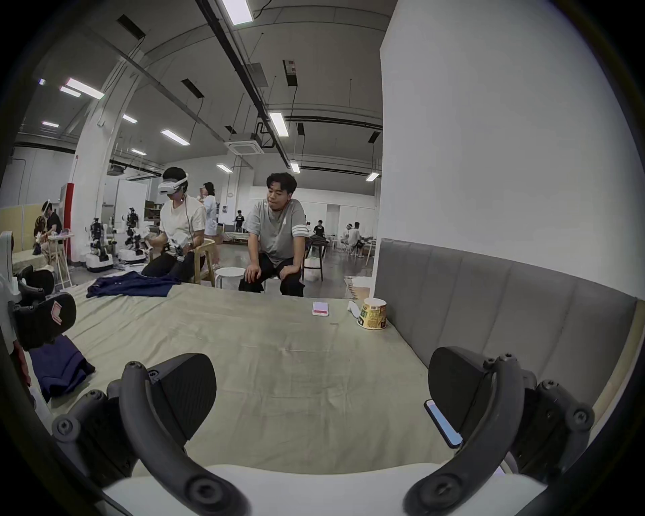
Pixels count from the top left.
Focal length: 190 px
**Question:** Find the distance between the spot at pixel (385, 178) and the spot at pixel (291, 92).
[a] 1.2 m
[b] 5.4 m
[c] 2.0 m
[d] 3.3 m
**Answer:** [b]

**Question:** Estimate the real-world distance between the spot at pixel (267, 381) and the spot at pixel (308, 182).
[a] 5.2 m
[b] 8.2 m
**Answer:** [b]

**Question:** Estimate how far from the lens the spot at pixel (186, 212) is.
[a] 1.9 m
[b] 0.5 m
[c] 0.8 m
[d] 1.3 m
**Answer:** [d]

